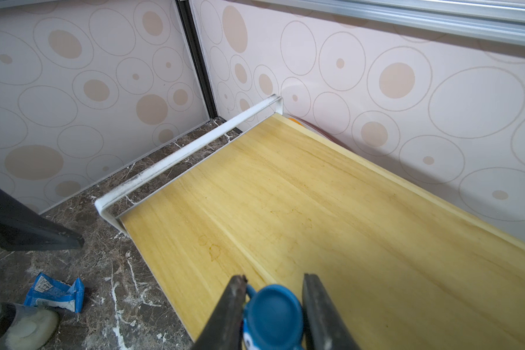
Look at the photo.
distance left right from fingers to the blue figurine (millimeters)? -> 1 millimetre left.
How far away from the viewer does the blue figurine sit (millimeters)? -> 78 millimetres.
